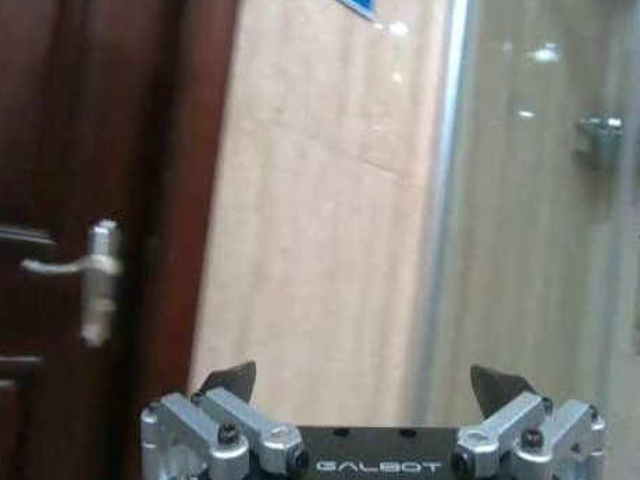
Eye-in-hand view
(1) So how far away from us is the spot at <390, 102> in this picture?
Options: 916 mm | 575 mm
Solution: 916 mm
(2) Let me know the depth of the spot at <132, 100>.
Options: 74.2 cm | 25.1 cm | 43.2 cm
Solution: 74.2 cm
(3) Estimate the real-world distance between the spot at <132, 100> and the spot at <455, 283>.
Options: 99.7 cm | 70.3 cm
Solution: 70.3 cm
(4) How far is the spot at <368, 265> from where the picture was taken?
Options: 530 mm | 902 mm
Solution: 902 mm
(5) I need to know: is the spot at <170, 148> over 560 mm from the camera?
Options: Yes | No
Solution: Yes
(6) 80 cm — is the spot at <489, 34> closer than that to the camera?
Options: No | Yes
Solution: No
